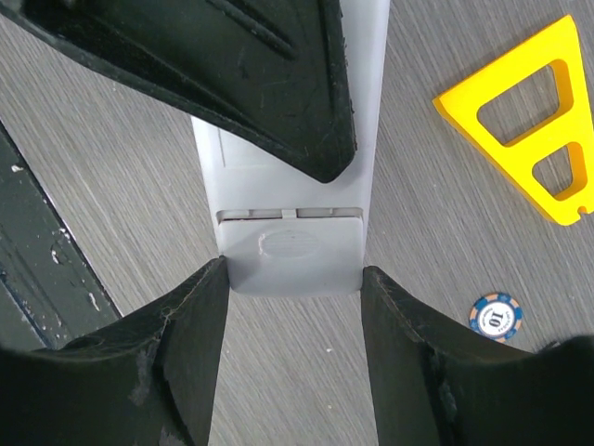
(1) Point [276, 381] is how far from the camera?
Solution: about 0.314m
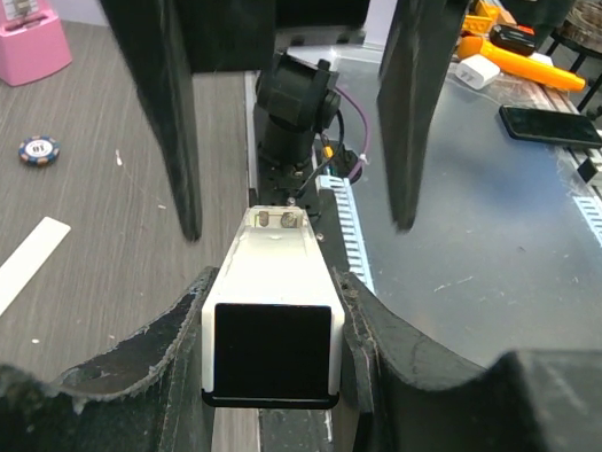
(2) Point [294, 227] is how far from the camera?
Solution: about 0.174m
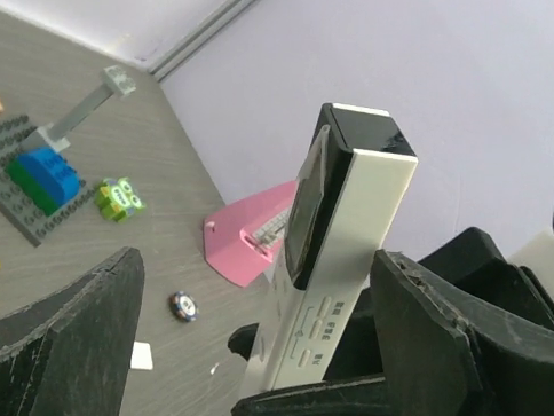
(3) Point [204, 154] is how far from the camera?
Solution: about 0.991m
